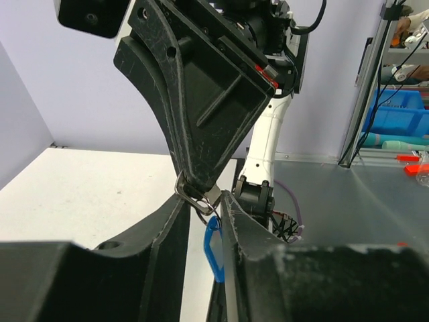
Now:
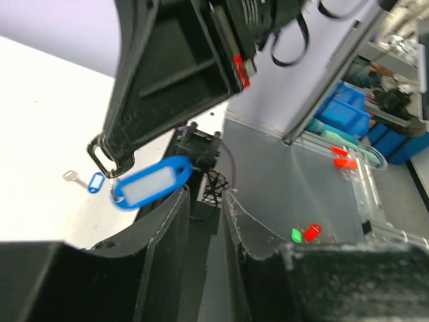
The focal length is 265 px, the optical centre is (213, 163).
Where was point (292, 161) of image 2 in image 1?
[356, 182]
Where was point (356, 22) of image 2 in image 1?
[369, 39]
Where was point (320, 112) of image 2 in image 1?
[369, 125]
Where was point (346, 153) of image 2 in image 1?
[417, 158]
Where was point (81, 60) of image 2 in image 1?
[145, 148]
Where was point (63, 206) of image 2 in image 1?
hidden
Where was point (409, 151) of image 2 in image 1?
out of view
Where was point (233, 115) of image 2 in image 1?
[283, 155]
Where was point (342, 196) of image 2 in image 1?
[427, 206]
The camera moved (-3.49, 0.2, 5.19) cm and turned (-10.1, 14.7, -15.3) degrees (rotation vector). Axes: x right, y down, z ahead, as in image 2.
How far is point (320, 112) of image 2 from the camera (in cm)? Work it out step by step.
In image 1: (369, 125)
Lens distortion: small
Without the rotation = (369, 125) rotated by (10.1, -14.7, 15.3) degrees = (301, 114)
Disparity in x = 301 − 320 = -19 px
Pixels from centre = 301 − 213 = 88 px
Depth = (focal length × move right − pixels from centre × move ahead) ÷ disparity = (265 × (-3.49) − 88 × 5.19) ÷ (-19) = (-924.85 − 456.72) ÷ (-19) = -1381.57 ÷ (-19) = 72.7 cm
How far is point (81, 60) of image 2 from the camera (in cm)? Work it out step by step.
In image 1: (145, 148)
Lens distortion: small
Without the rotation = (145, 148) rotated by (10.1, -14.7, 15.3) degrees = (77, 66)
Disparity in y = 66 − 60 = 6 px, too small to triangulate
Estimated depth ≈ 76.2 cm
